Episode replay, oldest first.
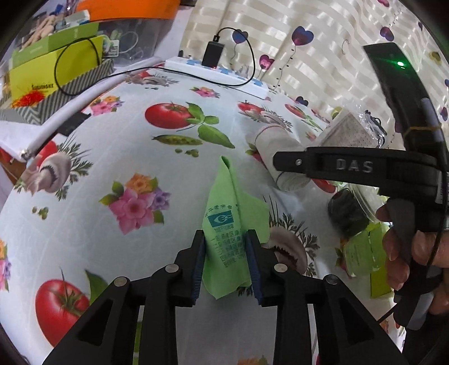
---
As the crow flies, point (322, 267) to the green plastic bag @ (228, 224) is twelve centimetres.
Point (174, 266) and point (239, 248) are five centimetres apart.
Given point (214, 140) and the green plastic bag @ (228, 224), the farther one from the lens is point (214, 140).
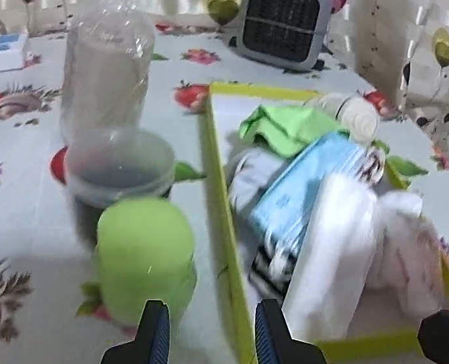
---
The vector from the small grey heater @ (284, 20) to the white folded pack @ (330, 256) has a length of thirty-nine centimetres.
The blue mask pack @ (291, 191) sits twenty-three centimetres from the camera.
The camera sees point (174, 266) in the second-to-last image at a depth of eight centimetres.
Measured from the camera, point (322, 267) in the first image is fifteen centimetres away.
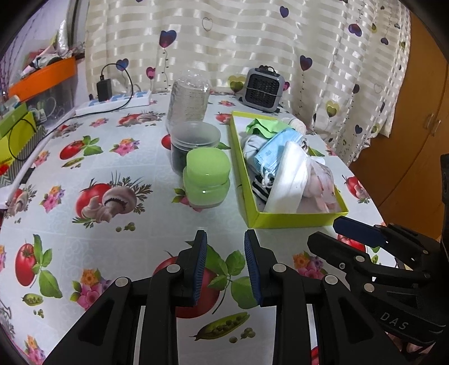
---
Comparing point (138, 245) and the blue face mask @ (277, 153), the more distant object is the blue face mask @ (277, 153).
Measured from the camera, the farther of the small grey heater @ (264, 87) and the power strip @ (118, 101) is the small grey heater.
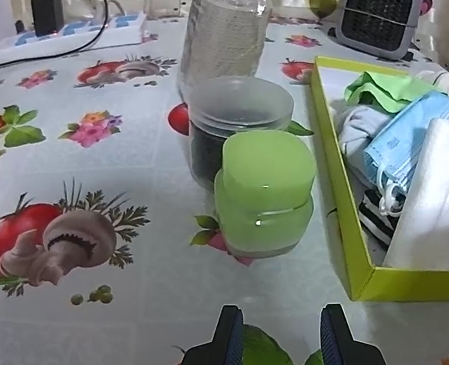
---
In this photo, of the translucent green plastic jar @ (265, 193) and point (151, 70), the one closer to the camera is the translucent green plastic jar @ (265, 193).
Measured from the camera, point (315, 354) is sixteen centimetres away.
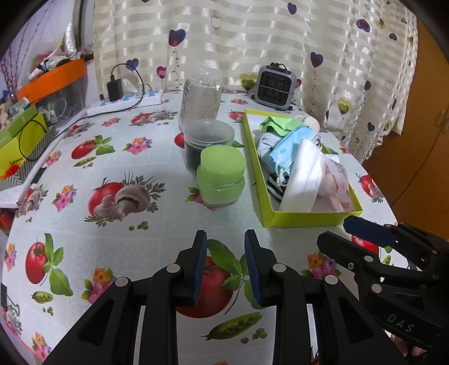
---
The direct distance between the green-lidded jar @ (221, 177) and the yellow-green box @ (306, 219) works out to twelve centimetres.
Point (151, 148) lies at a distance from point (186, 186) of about twelve centimetres.
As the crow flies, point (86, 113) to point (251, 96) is sixty centimetres.
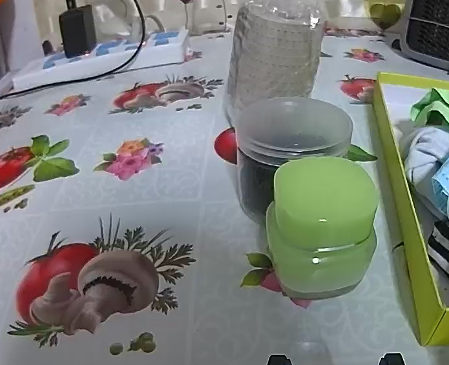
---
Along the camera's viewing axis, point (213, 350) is nineteen centimetres out.
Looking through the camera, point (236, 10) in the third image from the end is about twenty-six centimetres away.
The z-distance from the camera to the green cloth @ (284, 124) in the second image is thirty centimetres.
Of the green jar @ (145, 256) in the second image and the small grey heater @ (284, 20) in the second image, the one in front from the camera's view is the green jar.
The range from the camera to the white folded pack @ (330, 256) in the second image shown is twenty-one centimetres.
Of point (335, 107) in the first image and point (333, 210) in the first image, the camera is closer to point (333, 210) in the first image.
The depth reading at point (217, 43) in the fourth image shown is twenty-eight centimetres.
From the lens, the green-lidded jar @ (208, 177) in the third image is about eighteen centimetres away.
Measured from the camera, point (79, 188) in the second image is twenty-two centimetres away.
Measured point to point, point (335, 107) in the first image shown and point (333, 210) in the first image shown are forty-seven centimetres apart.
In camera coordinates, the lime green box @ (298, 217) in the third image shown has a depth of twenty centimetres.
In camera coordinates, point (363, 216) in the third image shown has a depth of twenty-five centimetres.
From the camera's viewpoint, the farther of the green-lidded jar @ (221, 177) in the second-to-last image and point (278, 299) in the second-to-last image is the green-lidded jar @ (221, 177) in the second-to-last image.
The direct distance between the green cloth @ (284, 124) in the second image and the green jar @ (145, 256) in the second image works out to seventeen centimetres.
